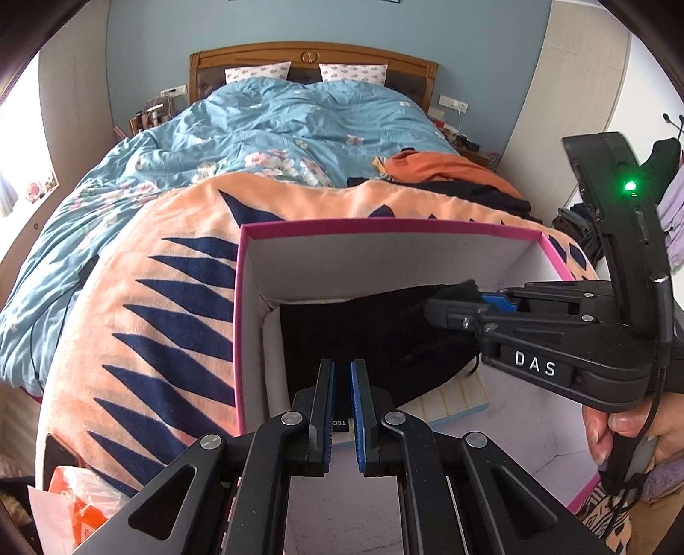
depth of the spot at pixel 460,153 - 1516 mm
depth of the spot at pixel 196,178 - 635 mm
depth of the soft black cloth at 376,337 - 208 mm
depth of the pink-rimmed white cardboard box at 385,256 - 215 mm
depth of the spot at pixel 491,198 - 562 mm
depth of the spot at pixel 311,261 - 204 mm
